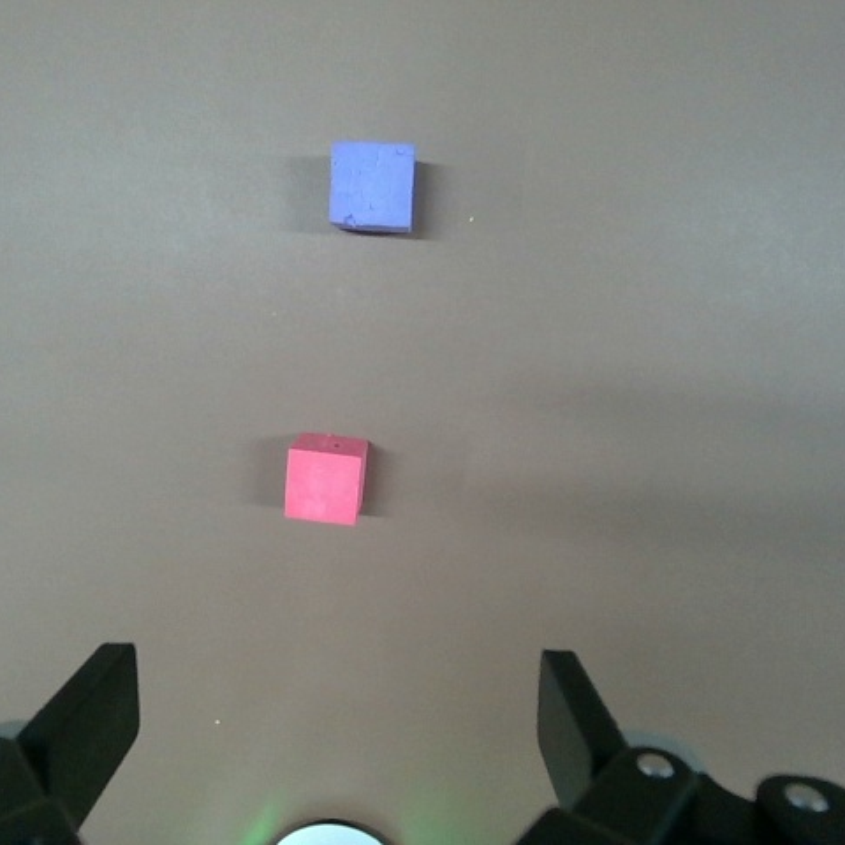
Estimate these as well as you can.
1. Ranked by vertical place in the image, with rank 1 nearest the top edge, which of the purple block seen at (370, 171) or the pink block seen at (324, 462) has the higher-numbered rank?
the pink block
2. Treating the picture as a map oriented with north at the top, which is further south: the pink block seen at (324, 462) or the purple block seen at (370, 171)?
the pink block
